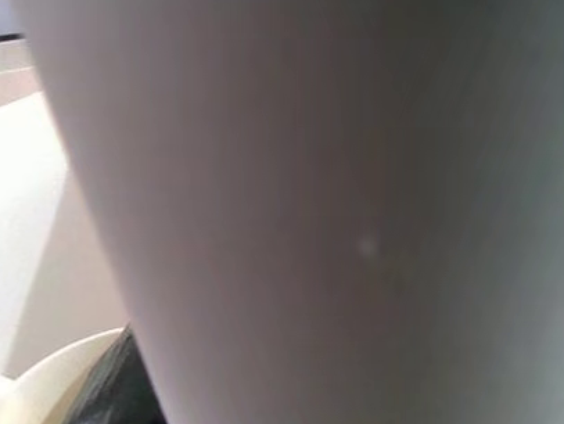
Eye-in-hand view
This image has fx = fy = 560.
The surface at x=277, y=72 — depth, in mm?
Roughly 43 mm from the viewpoint.
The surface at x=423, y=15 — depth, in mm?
Roughly 40 mm from the viewpoint.
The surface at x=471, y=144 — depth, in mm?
Roughly 45 mm from the viewpoint.
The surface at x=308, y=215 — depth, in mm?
Roughly 48 mm from the viewpoint.
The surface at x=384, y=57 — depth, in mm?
Roughly 42 mm from the viewpoint.
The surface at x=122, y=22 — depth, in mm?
Roughly 45 mm from the viewpoint.
